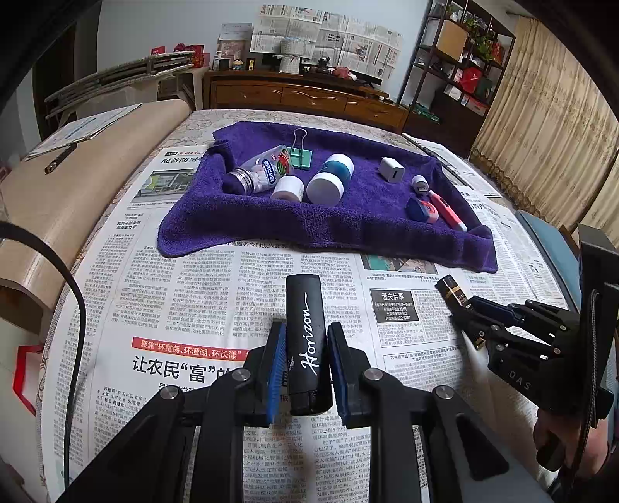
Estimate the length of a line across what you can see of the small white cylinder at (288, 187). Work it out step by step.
True size ≈ 2.7 cm
Endpoints: (275, 186), (304, 190)
Size in the image = √((304 - 275)² + (190 - 186)²) = 29 px
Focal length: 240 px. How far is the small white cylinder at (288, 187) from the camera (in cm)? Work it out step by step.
Distance from the camera = focal length × true size / size in the image = 240 × 2.7 / 29 = 22.3 cm
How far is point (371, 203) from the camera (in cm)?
26.3
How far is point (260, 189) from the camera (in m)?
0.225
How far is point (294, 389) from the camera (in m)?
0.100
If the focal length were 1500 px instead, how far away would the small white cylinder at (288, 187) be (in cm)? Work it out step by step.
Distance from the camera = focal length × true size / size in the image = 1500 × 2.7 / 29 = 139.7 cm
